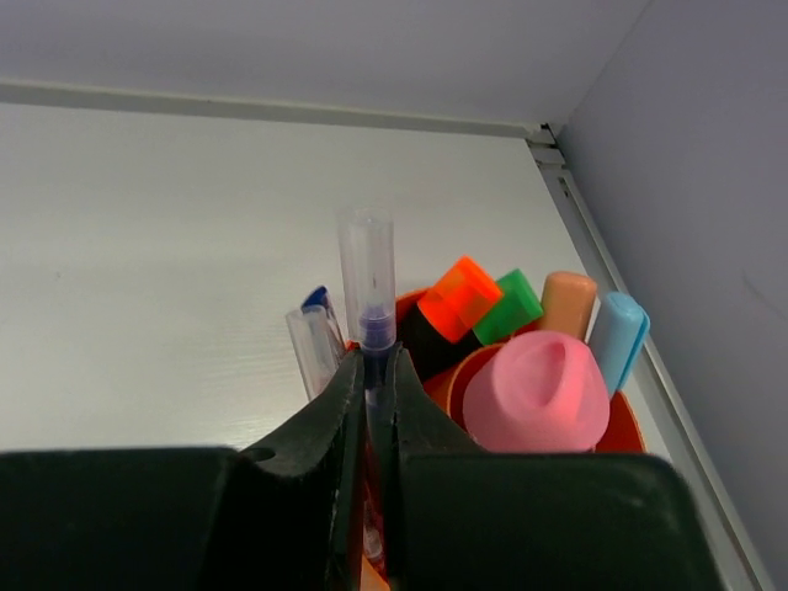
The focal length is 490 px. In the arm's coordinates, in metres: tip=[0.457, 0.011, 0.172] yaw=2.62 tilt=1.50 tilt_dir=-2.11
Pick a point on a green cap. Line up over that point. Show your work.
Green cap: pixel (518, 308)
Spot straight below the gripper: (379, 361)
Offset right in the picture: about 0.071 m
Offset up in the picture: about 0.055 m
Picture right, in the arm's axes = (cos(yaw), sin(yaw)) = (cos(2.62), sin(2.62)) = (-0.867, 0.498)
Picture up, in the arm's axes = (-sin(yaw), cos(yaw)) = (-0.498, -0.867)
Move = offset right * picture right + offset up * picture up = 0.071 * (-0.867, 0.498) + 0.055 * (-0.498, -0.867) = (-0.089, -0.012) m
New position = tip + move = (0.457, 0.011) + (-0.089, -0.012) = (0.368, -0.001) m
Distance to move = sqrt((-0.089)^2 + (-0.012)^2) = 0.090 m
Lined up to begin with (within 0.02 m)? 0.090 >= 0.02, so no
